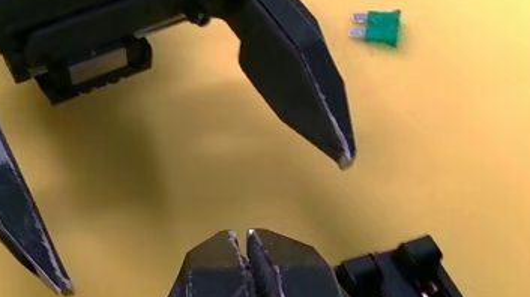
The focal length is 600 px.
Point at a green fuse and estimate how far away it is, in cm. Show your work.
Position in the image: (377, 26)
Endpoints: (353, 28), (398, 28)
Size in the image = 398 - 353 = 45 px
True size ≈ 1.7 cm
Depth = focal length * true size / size in the image = 600 * 1.7 / 45 = 22.7 cm
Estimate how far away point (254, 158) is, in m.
0.19
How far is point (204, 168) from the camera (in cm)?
18.8
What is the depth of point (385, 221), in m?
0.18
